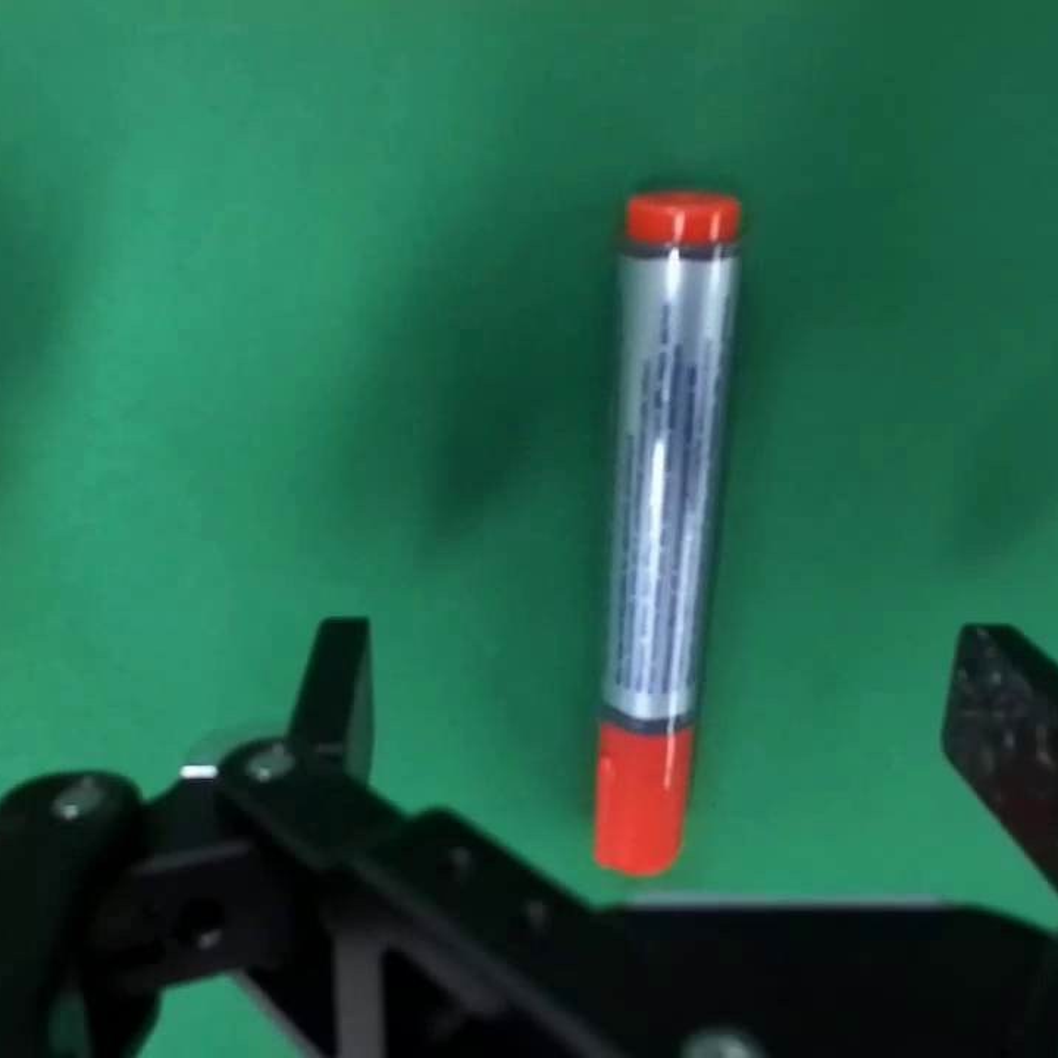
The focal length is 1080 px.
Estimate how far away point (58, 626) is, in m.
0.21
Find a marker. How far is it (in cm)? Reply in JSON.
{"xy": [678, 262], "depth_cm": 16.5}
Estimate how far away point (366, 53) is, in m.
0.17
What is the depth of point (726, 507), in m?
0.20
